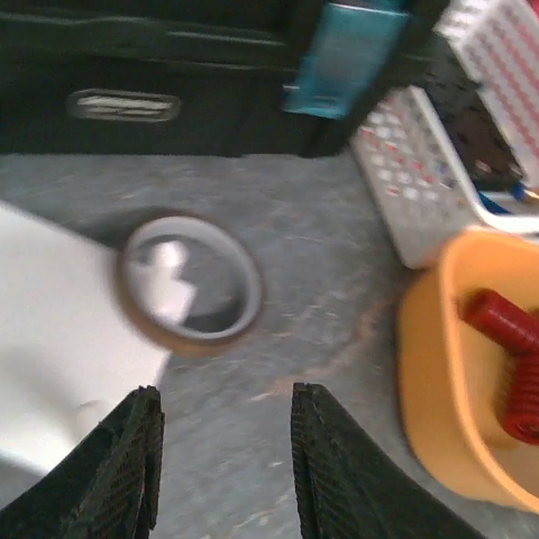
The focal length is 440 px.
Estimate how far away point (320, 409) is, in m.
0.080
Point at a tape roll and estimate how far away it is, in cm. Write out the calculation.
Position in the image: (186, 341)
Opposite edges: (129, 234), (245, 335)
Span in pixels = sqrt((245 - 129)**2 + (335 - 234)**2) = 154 px
Physical span ~ 9.4 cm
Depth = focal length * physical span / span in pixels = 440 * 9.4 / 154 = 26.9 cm
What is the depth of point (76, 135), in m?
0.286
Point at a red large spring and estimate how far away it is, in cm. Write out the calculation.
Position in the image: (501, 320)
Opposite edges: (501, 344), (521, 310)
Span in pixels = sqrt((521 - 501)**2 + (344 - 310)**2) = 39 px
Physical span ~ 2.8 cm
Depth = focal length * physical span / span in pixels = 440 * 2.8 / 39 = 31.6 cm
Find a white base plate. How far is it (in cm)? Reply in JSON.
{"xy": [0, 341], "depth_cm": 22.2}
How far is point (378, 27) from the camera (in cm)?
24.9
